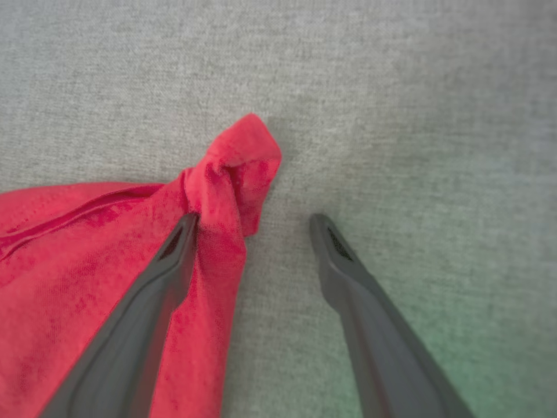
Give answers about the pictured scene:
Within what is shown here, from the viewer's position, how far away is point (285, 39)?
0.118 m

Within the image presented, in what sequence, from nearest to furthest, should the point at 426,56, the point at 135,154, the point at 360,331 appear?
the point at 360,331
the point at 426,56
the point at 135,154

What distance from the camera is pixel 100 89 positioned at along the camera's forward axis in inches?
5.35

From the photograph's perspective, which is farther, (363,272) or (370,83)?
(370,83)

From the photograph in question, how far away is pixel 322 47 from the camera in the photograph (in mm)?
116

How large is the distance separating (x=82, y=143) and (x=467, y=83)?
0.175 meters

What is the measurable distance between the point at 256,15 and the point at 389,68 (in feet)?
0.198

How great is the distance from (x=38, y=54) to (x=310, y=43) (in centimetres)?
15.1

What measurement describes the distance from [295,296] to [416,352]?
0.204ft

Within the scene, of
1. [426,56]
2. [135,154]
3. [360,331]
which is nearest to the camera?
[360,331]

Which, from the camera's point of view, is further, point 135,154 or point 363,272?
point 135,154

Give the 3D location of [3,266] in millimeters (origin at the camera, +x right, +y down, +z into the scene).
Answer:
(-158, 33, 144)

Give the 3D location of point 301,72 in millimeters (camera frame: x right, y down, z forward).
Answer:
(9, -56, 117)

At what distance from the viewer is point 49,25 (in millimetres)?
140

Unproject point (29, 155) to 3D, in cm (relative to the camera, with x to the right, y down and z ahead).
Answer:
(-14.1, -3.1, 14.4)

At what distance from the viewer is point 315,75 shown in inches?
4.59

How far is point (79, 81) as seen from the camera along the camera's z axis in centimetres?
13.8

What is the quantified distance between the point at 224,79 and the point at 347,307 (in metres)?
0.104

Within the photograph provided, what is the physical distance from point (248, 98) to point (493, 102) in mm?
92

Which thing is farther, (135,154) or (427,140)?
(135,154)

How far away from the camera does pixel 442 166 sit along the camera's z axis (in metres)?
0.109

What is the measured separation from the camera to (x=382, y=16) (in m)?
0.111

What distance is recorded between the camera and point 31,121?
0.472 ft
